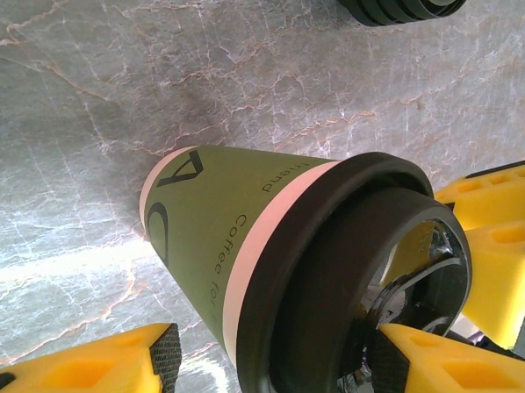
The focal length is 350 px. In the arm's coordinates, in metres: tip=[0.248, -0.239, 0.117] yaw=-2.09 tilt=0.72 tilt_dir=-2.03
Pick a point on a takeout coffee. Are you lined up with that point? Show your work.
Takeout coffee: pixel (230, 219)
Going straight down, the gripper lands at: (274, 339)
Gap right in the picture ~ 0.002 m
Gap up in the picture ~ 0.028 m
Picture right, in the arm's axes = (cos(yaw), sin(yaw)) = (cos(-2.09), sin(-2.09)) = (-0.496, -0.868)
Picture up, in the arm's axes = (-sin(yaw), cos(yaw)) = (0.868, -0.496)
Move = gap right * picture right + gap up * picture up = 0.002 * (-0.496, -0.868) + 0.028 * (0.868, -0.496) = (0.023, -0.016) m
Target = tip + move = (0.248, -0.239) + (0.023, -0.016) = (0.271, -0.255) m
Length of the move = sqrt(0.023**2 + (-0.016)**2) = 0.028 m
Lined up (within 0.02 m)? 0.028 >= 0.02, so no
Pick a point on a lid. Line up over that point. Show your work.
Lid: pixel (345, 289)
Going straight down, the gripper lands at: (274, 339)
Gap right in the picture ~ 0.006 m
Gap up in the picture ~ 0.022 m
Picture right, in the arm's axes = (cos(yaw), sin(yaw)) = (cos(-2.09), sin(-2.09)) = (-0.496, -0.868)
Picture up, in the arm's axes = (-sin(yaw), cos(yaw)) = (0.868, -0.496)
Move = gap right * picture right + gap up * picture up = 0.006 * (-0.496, -0.868) + 0.022 * (0.868, -0.496) = (0.016, -0.016) m
Target = tip + move = (0.248, -0.239) + (0.016, -0.016) = (0.264, -0.255) m
Length of the move = sqrt(0.016**2 + (-0.016)**2) = 0.023 m
Already lined up (within 0.02 m)? 0.023 >= 0.02, so no
